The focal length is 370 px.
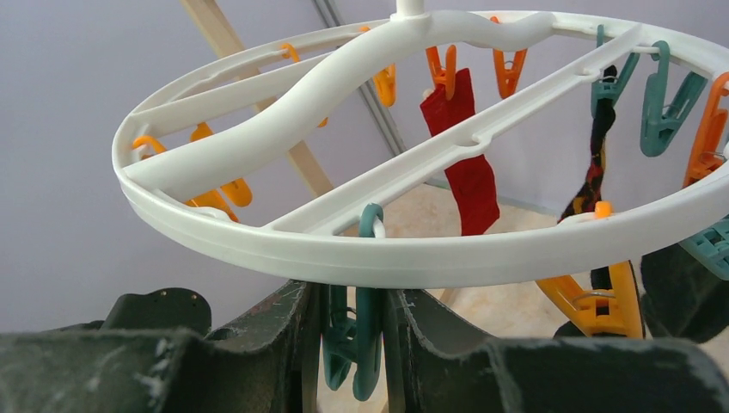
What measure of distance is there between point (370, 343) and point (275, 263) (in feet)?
0.133

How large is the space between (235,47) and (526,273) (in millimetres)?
326

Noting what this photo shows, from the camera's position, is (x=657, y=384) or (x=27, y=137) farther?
(x=27, y=137)

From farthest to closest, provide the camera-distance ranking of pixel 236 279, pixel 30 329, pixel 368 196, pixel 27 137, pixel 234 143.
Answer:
pixel 236 279, pixel 30 329, pixel 27 137, pixel 234 143, pixel 368 196

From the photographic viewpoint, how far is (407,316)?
8.4 cm

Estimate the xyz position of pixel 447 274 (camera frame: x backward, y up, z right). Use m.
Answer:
(-0.097, -0.017, 0.021)

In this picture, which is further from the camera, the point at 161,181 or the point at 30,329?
the point at 30,329

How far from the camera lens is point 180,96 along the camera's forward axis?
8.31 inches

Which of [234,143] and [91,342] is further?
[234,143]

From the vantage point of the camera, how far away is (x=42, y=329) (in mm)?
633

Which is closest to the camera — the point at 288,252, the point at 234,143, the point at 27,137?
the point at 288,252

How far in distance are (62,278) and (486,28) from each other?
0.755 metres

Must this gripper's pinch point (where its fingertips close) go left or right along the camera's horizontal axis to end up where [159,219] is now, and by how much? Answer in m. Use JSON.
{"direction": "left", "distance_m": 0.066}

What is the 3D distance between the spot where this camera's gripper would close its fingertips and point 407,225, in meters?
0.701

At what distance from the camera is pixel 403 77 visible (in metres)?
0.776

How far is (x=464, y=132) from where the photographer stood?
145 mm

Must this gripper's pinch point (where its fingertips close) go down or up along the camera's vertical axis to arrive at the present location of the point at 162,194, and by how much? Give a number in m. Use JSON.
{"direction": "up", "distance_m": 0.026}

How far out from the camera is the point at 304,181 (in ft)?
1.341

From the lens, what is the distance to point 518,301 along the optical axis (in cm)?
58.3

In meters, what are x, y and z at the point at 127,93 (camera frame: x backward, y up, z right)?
(-0.617, 0.194, -0.398)

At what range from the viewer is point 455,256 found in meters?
0.095

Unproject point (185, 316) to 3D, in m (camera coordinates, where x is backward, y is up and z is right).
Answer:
(-0.264, -0.076, -0.128)

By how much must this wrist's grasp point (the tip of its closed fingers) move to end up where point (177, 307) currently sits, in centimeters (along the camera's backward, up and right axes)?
(-11.8, -5.1, -13.1)

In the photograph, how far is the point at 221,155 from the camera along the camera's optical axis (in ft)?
0.476

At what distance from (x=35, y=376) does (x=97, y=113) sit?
0.723m

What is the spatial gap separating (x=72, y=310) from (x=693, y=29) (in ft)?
3.176

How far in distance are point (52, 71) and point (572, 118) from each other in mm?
788
